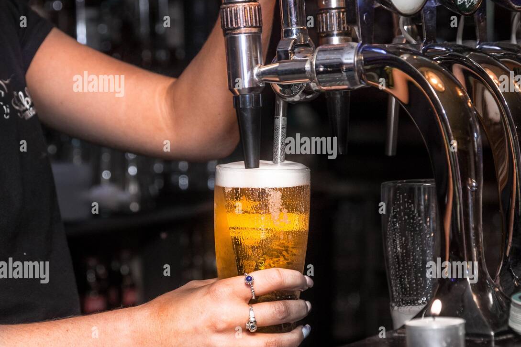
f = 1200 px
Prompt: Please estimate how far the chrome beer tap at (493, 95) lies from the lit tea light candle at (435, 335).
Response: 23.8 cm

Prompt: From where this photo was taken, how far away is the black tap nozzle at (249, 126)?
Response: 94.8 cm

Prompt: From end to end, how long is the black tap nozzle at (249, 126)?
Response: 5.8 cm

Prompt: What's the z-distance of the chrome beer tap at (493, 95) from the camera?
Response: 99.0 cm

